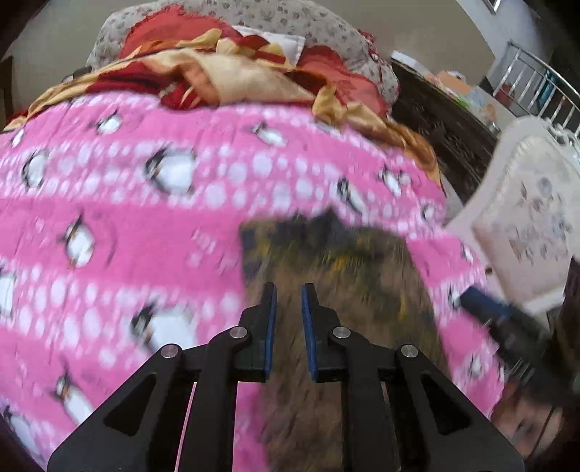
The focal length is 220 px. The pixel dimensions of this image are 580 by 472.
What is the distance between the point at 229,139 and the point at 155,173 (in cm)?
7.7

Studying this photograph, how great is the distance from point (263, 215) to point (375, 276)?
116 mm

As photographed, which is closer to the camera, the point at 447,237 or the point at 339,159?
the point at 339,159

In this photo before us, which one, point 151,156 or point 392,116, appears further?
point 392,116

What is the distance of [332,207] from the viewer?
0.209 meters

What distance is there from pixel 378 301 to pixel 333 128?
239 mm

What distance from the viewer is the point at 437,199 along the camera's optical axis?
1.498ft

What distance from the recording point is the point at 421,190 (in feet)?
1.444

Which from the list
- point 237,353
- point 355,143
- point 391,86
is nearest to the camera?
point 237,353

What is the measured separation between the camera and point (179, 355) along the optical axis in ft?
0.212

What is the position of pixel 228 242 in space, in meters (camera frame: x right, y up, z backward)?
(-0.047, -0.004, -0.171)

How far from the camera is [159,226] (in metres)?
0.158

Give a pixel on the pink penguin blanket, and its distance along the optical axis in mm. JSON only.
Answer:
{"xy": [127, 225], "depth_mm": 147}

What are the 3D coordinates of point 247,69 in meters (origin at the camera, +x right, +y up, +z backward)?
(-0.055, 0.227, -0.236)

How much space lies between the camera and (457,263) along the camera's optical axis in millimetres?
296

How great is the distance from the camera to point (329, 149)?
242 millimetres

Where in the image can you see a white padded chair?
[525, 217]

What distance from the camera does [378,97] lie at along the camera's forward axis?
0.733 m

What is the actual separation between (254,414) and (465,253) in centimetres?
41.9
